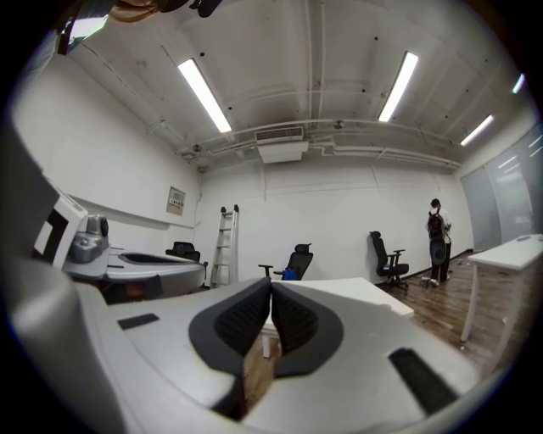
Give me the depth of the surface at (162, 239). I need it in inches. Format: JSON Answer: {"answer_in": 80.4}
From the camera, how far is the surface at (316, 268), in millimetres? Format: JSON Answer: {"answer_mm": 2279}
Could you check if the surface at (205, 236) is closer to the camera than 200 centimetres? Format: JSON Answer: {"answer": false}
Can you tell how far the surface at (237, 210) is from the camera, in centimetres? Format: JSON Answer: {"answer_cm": 270.9}
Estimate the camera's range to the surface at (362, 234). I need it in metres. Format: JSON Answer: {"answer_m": 2.244}
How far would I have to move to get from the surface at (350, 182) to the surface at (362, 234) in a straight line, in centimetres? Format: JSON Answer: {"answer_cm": 115.4}
